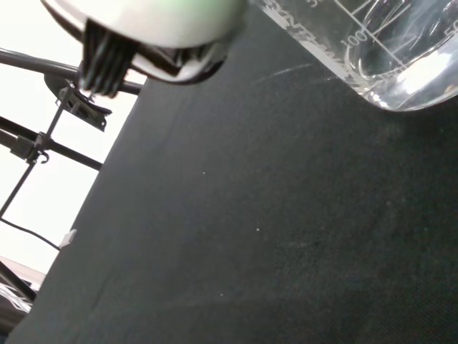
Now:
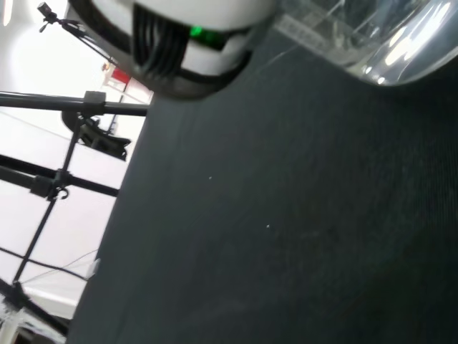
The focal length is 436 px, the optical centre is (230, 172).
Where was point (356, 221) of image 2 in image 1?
[341, 240]
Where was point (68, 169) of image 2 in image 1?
[51, 134]
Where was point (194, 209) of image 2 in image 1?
[183, 200]
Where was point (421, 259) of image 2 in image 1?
[393, 283]
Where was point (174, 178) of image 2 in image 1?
[164, 165]
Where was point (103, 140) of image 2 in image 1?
[83, 106]
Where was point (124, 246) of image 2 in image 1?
[104, 222]
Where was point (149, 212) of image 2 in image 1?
[135, 194]
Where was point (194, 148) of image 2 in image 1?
[188, 140]
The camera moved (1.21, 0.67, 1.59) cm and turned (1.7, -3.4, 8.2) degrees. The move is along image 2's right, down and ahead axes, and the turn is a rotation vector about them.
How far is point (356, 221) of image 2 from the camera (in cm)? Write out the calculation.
Match in image 1: (341, 240)
Lens distortion: small
Corrected for the turn = (341, 240) rotated by (-1.7, 3.4, -8.2) degrees = (379, 236)
Parallax in x = 379 - 356 = 23 px
Pixels from centre = 379 - 230 = 149 px
Depth = (focal length · move right - pixels from centre · move ahead) / parallax = (436 · 1.21 - 149 · 1.59) / 23 = (527.56 - 236.91) / 23 = 290.65 / 23 = 12.6 cm
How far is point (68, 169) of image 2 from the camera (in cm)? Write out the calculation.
Match in image 1: (51, 134)
Lens distortion: small
Corrected for the turn = (51, 134) rotated by (-1.7, 3.4, -8.2) degrees = (78, 171)
Parallax in x = 78 - 68 = 10 px
Pixels from centre = 78 - 230 = -152 px
Depth = (focal length · move right - pixels from centre · move ahead) / parallax = (436 · 1.21 - (-152) · 1.59) / 10 = (527.56 - (-241.68)) / 10 = 769.24 / 10 = 76.9 cm
